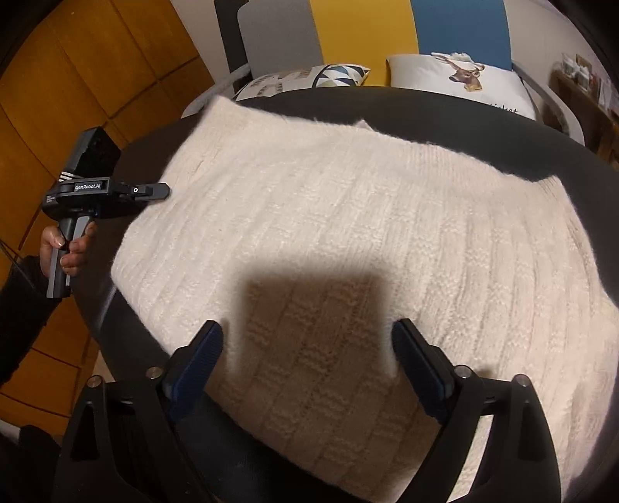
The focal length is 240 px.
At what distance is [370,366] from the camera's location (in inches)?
4.73

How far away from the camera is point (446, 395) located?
0.063 meters

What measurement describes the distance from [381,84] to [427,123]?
0.674 m

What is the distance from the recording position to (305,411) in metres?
0.115

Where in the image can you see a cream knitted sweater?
[348,213]

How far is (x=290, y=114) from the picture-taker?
329 millimetres

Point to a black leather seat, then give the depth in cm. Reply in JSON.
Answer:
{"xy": [426, 112], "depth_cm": 24.9}

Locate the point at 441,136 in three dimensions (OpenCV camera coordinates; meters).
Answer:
(0.159, -0.143, 0.218)

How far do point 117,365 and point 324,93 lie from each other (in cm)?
51.5

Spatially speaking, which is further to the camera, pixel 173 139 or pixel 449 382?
pixel 173 139

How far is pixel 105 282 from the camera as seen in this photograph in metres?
0.265

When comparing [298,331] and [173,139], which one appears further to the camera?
[173,139]

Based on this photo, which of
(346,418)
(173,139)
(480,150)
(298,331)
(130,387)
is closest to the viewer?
(130,387)

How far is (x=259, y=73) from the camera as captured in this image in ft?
2.690

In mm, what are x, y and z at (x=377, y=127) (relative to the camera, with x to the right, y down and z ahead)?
(90, -163, 254)

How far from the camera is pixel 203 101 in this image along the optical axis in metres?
0.679

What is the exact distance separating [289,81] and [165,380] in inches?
33.36

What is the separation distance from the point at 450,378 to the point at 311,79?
31.72 inches

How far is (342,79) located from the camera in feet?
1.914
